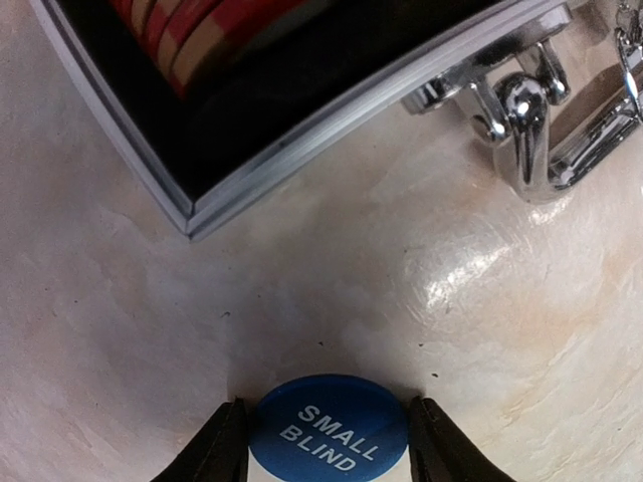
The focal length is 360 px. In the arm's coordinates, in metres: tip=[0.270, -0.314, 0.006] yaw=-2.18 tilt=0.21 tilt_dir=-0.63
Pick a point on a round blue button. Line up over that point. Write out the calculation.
Round blue button: at (325, 427)
Spot straight below the gripper: (327, 417)
Offset right in the image ≈ 0.000 m
Offset up in the image ≈ 0.000 m
Image right, in the arm's axes = (cos(yaw), sin(yaw)) = (cos(-2.18), sin(-2.18)) = (-0.572, -0.820)
Image up, in the arm's axes = (-sin(yaw), cos(yaw)) = (0.820, -0.572)
Move = offset right · image right + offset up · image up = 0.000 · (-0.572, -0.820) + 0.000 · (0.820, -0.572) = (0.000, 0.000) m
Goal = tip + move = (0.270, -0.314) + (0.000, 0.000) = (0.270, -0.314) m
Length of the move = √(0.000² + 0.000²) = 0.000 m
Lined up before the move (within 0.02 m)? 0.000 < 0.02, so yes
